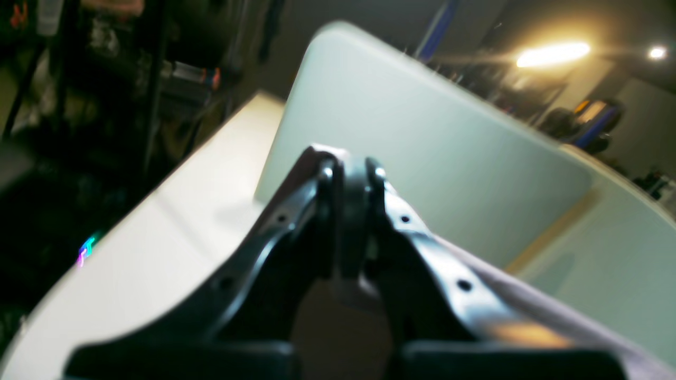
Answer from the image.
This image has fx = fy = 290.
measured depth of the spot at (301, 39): 160.0 centimetres.
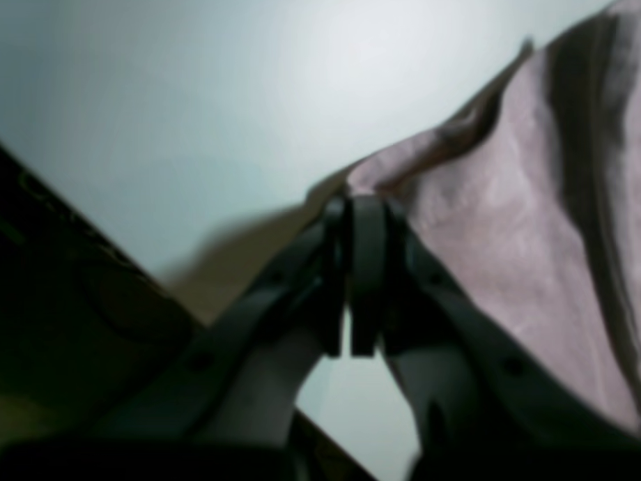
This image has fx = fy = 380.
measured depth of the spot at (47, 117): 10.3 centimetres.
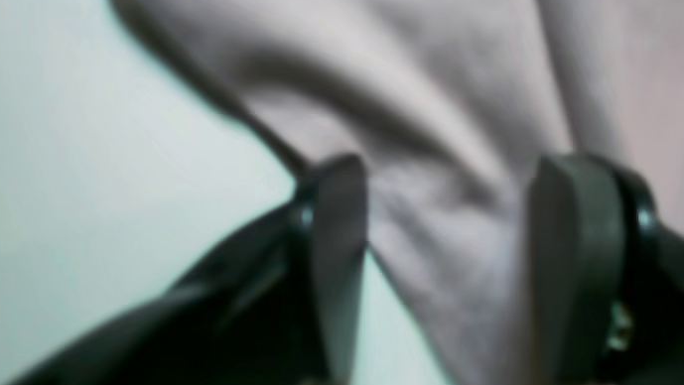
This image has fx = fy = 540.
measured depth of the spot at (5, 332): 11.2 centimetres.
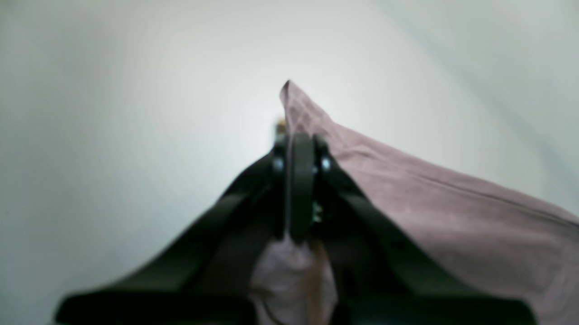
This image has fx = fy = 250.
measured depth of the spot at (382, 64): 21.8 centimetres.
